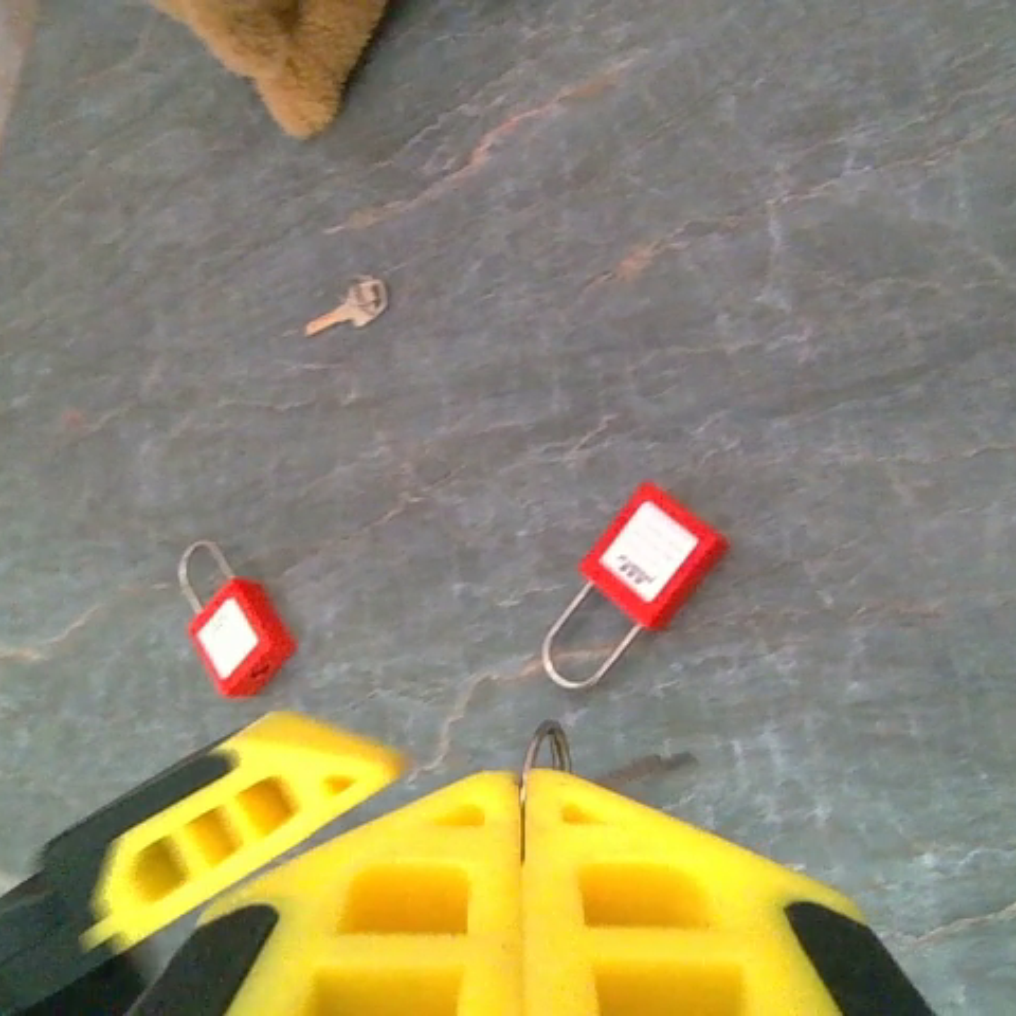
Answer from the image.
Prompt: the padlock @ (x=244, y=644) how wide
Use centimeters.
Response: 4.2 cm

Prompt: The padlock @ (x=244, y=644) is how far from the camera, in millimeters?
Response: 397 mm

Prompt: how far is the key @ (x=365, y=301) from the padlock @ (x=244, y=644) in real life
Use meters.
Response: 0.184 m

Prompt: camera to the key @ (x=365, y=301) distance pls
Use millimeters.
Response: 432 mm

